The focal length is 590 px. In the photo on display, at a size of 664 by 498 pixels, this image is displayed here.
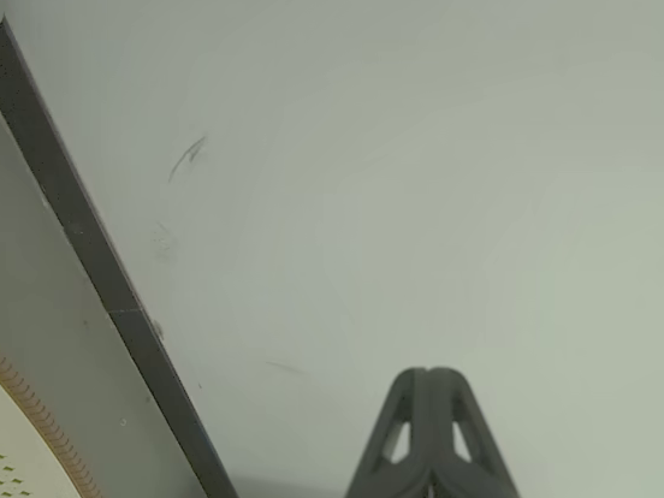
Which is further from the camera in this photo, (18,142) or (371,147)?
(18,142)

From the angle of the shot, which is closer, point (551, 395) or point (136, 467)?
point (551, 395)

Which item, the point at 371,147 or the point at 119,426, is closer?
the point at 371,147

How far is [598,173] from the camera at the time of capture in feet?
1.674

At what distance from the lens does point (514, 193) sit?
539 millimetres

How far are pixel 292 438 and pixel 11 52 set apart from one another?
509mm

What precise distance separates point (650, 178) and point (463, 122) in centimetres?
17.5

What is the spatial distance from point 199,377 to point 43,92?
13.71 inches

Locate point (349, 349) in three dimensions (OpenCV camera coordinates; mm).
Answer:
(21, 116, 673)

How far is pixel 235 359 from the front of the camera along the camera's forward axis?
28.37 inches

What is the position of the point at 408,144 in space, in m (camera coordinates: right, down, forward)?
(0.071, -0.094, 0.547)

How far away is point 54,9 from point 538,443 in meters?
0.661

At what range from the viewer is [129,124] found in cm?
61.3

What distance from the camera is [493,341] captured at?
24.29 inches

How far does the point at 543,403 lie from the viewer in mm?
637

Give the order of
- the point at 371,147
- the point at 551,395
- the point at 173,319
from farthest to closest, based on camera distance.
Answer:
the point at 173,319
the point at 551,395
the point at 371,147

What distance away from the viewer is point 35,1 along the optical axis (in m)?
0.580

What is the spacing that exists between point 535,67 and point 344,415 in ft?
1.489

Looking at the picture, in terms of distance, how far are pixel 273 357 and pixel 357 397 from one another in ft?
0.359

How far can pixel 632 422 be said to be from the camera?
24.31 inches

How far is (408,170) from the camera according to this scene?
21.96 inches

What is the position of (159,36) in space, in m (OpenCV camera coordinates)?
(-0.147, -0.183, 0.565)

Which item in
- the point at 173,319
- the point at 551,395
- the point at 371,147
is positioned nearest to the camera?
the point at 371,147
